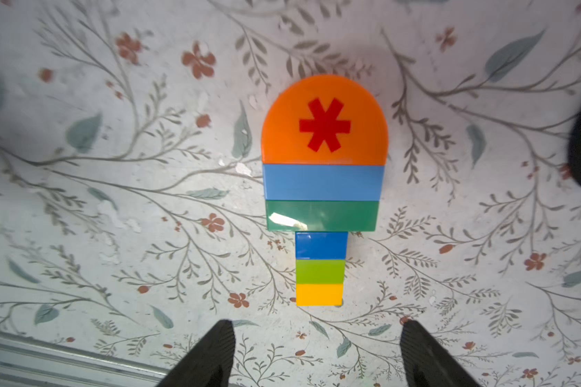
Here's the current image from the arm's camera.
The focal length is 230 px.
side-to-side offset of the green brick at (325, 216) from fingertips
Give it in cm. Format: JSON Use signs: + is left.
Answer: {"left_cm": -0.3}
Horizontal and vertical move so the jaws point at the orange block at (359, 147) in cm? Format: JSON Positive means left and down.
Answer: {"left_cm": -2.0, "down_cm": -6.0}
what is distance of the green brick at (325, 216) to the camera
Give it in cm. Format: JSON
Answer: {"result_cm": 12.6}
